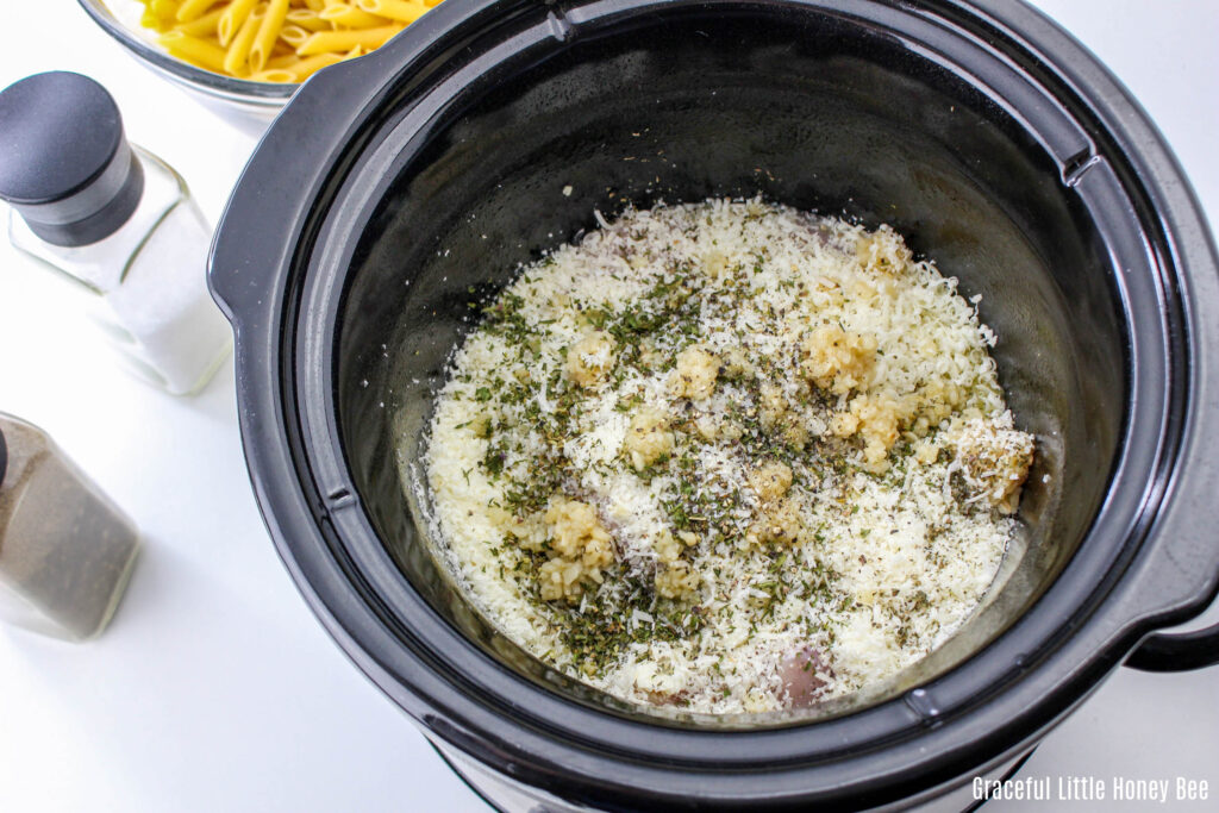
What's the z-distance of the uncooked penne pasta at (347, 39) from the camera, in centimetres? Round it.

About 63 centimetres.

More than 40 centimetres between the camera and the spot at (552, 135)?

Yes

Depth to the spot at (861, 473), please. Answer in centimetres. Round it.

Estimated at 56 centimetres.

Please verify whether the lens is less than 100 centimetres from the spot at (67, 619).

Yes

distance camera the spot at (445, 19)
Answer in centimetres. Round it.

About 51 centimetres.

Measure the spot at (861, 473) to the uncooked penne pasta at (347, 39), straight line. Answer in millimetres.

It comes to 266 millimetres.

